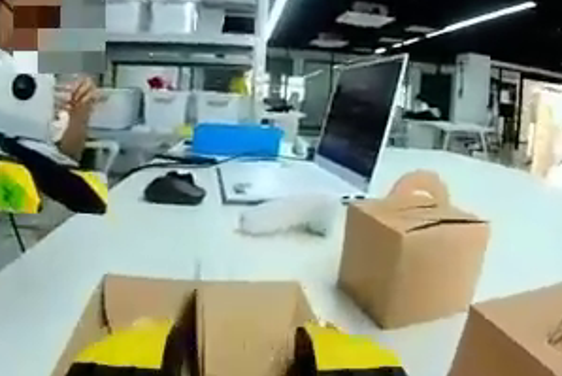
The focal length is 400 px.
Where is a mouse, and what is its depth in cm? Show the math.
Location: (176, 186)
Edge pixels: (148, 185), (204, 191)
Size in pixels = √((204 − 148)² + (191 − 185)²) = 56 px
Physical size ≈ 9.1 cm
Depth = focal length × physical size ÷ size in pixels = 400 × 9.1 ÷ 56 = 65.0 cm
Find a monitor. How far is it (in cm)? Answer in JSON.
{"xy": [355, 129], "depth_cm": 77.2}
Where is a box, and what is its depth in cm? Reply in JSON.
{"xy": [413, 250], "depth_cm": 26.3}
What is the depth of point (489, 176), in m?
0.97
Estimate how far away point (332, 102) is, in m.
0.95
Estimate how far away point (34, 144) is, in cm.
30.8
